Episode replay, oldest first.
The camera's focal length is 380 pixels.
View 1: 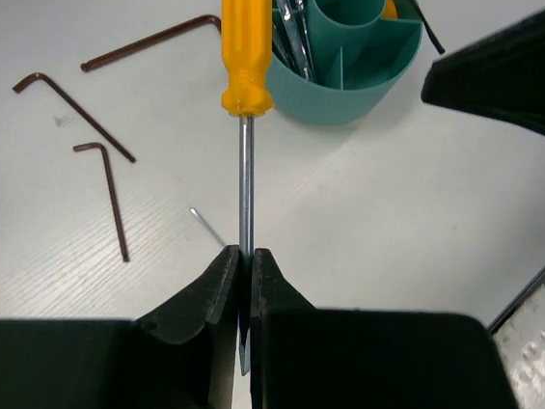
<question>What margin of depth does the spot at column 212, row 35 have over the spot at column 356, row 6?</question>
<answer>2.9 in.</answer>
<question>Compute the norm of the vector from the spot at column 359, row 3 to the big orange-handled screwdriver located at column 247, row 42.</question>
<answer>10.4 in.</answer>
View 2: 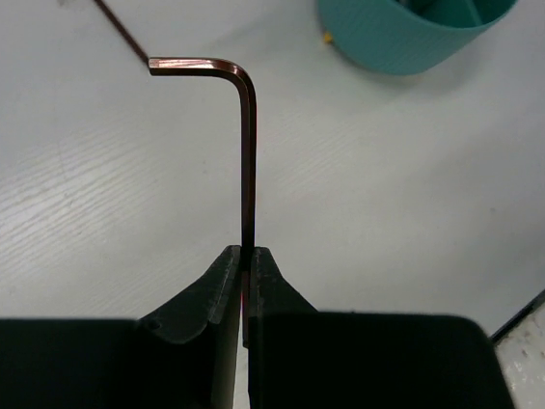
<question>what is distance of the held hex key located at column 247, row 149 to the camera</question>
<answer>4.8 in.</answer>
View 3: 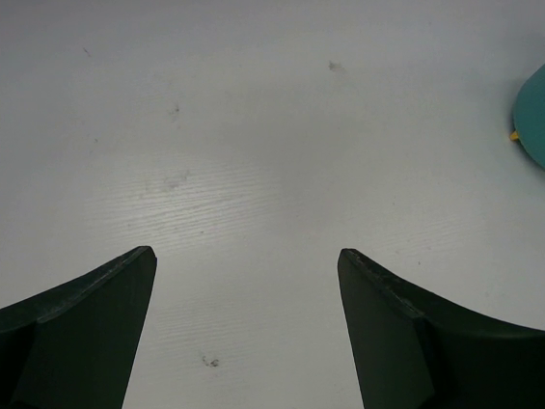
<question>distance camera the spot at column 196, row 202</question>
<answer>15.8 in.</answer>
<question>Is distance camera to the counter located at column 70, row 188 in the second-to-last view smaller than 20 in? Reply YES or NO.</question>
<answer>YES.</answer>
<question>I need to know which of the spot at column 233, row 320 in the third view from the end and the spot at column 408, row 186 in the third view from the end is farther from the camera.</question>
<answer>The spot at column 408, row 186 in the third view from the end.</answer>
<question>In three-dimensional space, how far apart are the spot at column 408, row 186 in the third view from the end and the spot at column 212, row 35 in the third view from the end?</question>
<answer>10.6 in.</answer>
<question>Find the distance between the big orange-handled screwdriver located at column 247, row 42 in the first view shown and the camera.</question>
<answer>4.9 in.</answer>
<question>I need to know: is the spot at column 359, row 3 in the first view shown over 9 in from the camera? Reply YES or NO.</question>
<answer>YES.</answer>
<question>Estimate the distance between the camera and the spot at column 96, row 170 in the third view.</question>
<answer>15.8 in.</answer>
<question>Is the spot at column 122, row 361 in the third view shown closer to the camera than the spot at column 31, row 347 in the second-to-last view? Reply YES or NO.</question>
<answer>NO.</answer>
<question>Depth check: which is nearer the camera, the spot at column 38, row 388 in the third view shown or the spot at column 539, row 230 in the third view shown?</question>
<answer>The spot at column 38, row 388 in the third view shown.</answer>
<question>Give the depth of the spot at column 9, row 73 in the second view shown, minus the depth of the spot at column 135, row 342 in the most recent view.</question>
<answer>5.9 in.</answer>
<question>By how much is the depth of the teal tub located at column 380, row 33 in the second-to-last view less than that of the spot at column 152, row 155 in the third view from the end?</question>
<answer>3.6 in.</answer>
